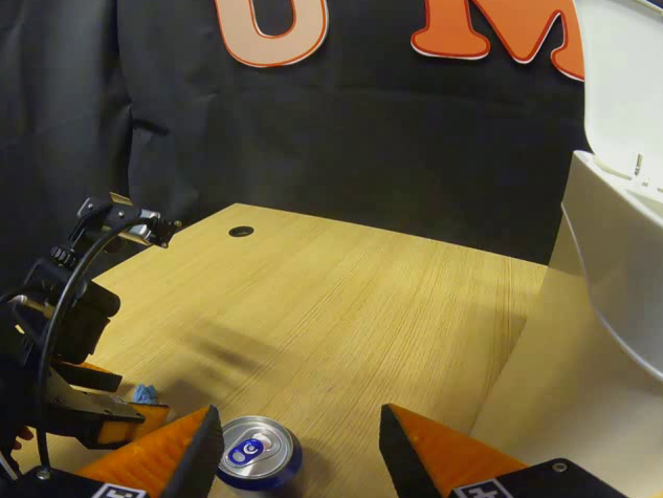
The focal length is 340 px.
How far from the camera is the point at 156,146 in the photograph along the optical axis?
0.722m

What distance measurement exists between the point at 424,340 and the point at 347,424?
6.57 inches

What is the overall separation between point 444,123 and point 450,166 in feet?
0.283

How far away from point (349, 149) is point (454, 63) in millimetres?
280

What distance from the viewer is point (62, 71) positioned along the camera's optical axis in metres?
0.489

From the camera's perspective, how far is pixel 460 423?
293mm

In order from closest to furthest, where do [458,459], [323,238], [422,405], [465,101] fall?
[458,459]
[422,405]
[465,101]
[323,238]

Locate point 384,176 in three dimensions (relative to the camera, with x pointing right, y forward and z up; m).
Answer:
(0.104, 0.623, 0.156)

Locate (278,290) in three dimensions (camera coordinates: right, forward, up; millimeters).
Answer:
(-81, 504, -73)

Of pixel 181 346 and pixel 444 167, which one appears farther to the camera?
pixel 444 167

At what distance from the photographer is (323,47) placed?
1.664 feet

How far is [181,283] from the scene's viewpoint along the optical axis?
517 millimetres

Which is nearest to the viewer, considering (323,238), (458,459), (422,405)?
(458,459)

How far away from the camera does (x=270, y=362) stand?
37.6 centimetres

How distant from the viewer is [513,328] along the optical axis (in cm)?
42.2

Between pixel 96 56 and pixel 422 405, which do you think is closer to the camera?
pixel 422 405

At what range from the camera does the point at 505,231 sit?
0.563 metres

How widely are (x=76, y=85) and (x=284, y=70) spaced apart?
50.9 cm

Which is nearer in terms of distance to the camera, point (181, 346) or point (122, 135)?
point (181, 346)

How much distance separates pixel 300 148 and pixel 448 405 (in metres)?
0.595

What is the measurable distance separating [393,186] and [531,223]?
27.3 cm

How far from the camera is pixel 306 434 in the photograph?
0.286m

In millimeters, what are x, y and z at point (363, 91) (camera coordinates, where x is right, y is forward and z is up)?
(64, 534, 315)
